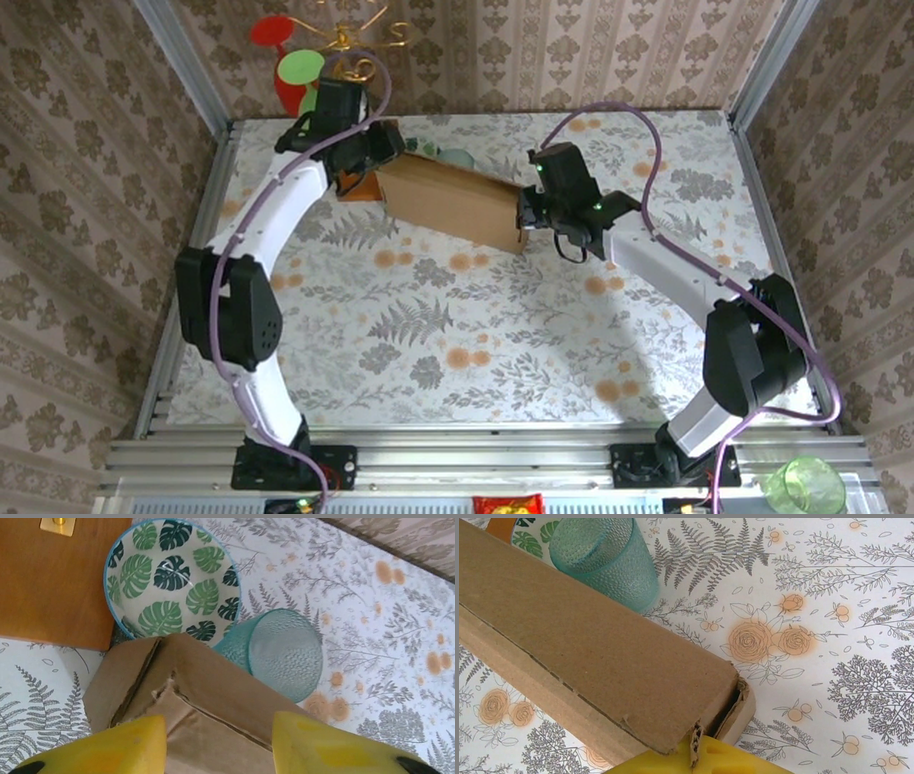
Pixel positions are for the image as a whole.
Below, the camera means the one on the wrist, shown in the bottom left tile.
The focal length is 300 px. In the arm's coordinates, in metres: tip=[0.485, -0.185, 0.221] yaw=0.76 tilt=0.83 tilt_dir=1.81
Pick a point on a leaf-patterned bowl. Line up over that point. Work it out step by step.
Leaf-patterned bowl: at (175, 582)
Going straight down, the gripper lands at: (194, 722)
Error right in the picture ~ 0.049 m, after correcting for the viewing angle (in raw pixels, the point is left of the landing spot)
Error up in the picture ~ 0.119 m
Picture right, in the arm's axes = (cos(yaw), sin(yaw)) = (cos(0.76), sin(0.76)) = (0.725, 0.689)
Picture up, in the arm's axes = (-sin(yaw), cos(yaw)) = (-0.689, 0.725)
Move = error right * picture right + error up * picture up = 0.049 * (0.725, 0.689) + 0.119 * (-0.689, 0.725) = (-0.046, 0.120) m
Goal = tip + move = (0.485, -0.185) + (-0.046, 0.120) = (0.439, -0.065) m
Distance to move = sqrt((-0.046)**2 + 0.120**2) = 0.129 m
Lined up to begin with (within 0.02 m)? 0.129 >= 0.02, so no
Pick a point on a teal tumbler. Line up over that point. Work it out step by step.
Teal tumbler: at (284, 653)
Going straight down, the gripper lands at: (194, 722)
Error right in the picture ~ 0.112 m
Error up in the picture ~ 0.041 m
Picture right, in the arm's axes = (cos(yaw), sin(yaw)) = (cos(0.76), sin(0.76)) = (0.725, 0.689)
Picture up, in the arm's axes = (-sin(yaw), cos(yaw)) = (-0.689, 0.725)
Move = error right * picture right + error up * picture up = 0.112 * (0.725, 0.689) + 0.041 * (-0.689, 0.725) = (0.053, 0.107) m
Goal = tip + move = (0.485, -0.185) + (0.053, 0.107) = (0.538, -0.078) m
Distance to move = sqrt(0.053**2 + 0.107**2) = 0.119 m
Lined up to begin with (within 0.02 m)? 0.119 >= 0.02, so no
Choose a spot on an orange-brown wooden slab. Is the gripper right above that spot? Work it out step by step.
Orange-brown wooden slab: at (38, 582)
Going straight down, the gripper lands at: (194, 722)
Error right in the picture ~ -0.069 m
Error up in the picture ~ 0.099 m
Picture right, in the arm's axes = (cos(yaw), sin(yaw)) = (cos(0.76), sin(0.76)) = (0.725, 0.689)
Picture up, in the arm's axes = (-sin(yaw), cos(yaw)) = (-0.689, 0.725)
Move = error right * picture right + error up * picture up = -0.069 * (0.725, 0.689) + 0.099 * (-0.689, 0.725) = (-0.118, 0.024) m
Goal = tip + move = (0.485, -0.185) + (-0.118, 0.024) = (0.367, -0.161) m
Distance to move = sqrt((-0.118)**2 + 0.024**2) = 0.120 m
Lined up (within 0.02 m)? 0.120 >= 0.02, so no
